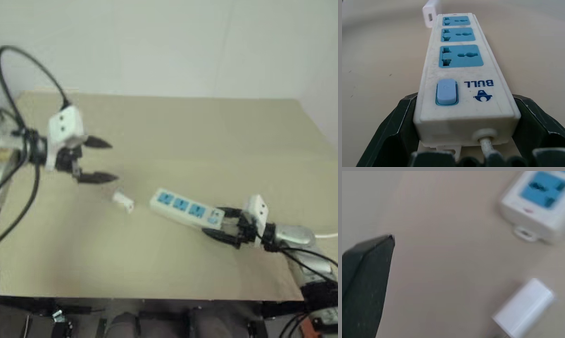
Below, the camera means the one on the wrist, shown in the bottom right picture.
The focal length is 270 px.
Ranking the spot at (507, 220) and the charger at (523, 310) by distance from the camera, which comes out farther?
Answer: the spot at (507, 220)
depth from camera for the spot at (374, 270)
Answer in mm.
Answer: 83 millimeters
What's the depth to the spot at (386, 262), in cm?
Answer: 9.7 centimeters
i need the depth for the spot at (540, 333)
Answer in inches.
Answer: 8.6 inches
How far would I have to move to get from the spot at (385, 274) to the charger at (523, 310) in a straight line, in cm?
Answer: 13.1 centimeters
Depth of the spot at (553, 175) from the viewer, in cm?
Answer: 24.0 centimeters
